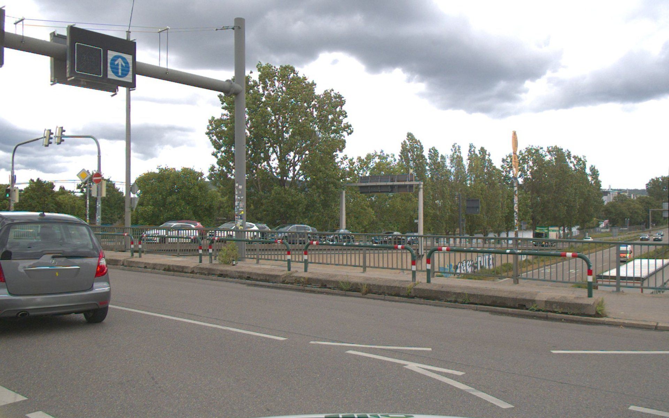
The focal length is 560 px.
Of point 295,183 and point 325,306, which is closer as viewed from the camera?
point 325,306

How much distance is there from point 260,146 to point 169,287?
49.0 m

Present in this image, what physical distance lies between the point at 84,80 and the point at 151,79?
2300mm

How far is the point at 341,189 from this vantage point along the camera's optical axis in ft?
221

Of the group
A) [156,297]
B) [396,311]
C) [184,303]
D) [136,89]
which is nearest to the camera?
[396,311]

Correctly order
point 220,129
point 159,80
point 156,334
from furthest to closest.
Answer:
point 220,129 > point 159,80 > point 156,334

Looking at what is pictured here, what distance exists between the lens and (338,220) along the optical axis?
74547 mm

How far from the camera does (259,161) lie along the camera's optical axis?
64335mm

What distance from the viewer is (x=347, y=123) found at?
6950cm

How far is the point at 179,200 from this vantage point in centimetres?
5133

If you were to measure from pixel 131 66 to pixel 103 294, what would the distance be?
31.1 feet

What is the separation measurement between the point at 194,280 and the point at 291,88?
175ft

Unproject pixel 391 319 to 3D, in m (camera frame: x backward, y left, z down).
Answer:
(-8.91, -0.81, 1.71)

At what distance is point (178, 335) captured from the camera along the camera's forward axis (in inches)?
297

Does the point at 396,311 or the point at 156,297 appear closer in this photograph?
the point at 396,311

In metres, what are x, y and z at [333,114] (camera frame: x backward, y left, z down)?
(-65.75, 0.69, -10.21)

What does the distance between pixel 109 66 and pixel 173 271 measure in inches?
217

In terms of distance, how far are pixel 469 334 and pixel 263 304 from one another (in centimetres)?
437

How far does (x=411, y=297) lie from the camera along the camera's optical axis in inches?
427

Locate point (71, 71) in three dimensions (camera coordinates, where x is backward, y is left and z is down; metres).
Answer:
(-14.15, 6.76, -3.22)

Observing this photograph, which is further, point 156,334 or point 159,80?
point 159,80

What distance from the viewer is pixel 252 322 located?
8629mm

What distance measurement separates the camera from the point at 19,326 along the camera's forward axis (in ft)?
23.2
